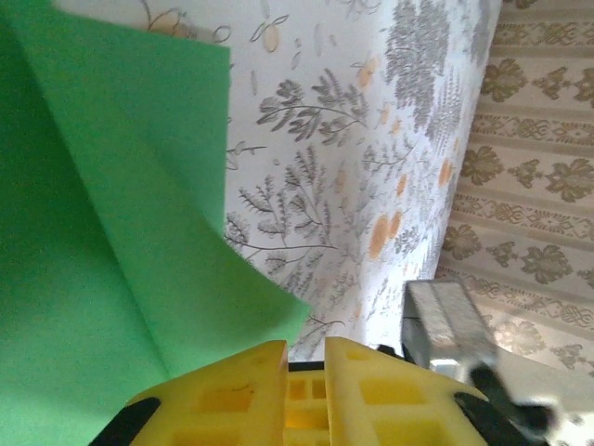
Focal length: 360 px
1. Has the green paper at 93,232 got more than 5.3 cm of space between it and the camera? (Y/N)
Y.
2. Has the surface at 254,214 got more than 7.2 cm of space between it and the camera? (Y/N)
Y.
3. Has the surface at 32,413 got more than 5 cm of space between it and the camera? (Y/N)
Y.
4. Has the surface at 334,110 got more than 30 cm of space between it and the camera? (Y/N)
N.
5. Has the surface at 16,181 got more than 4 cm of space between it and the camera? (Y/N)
Y.
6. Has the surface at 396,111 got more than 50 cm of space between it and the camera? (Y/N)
N.
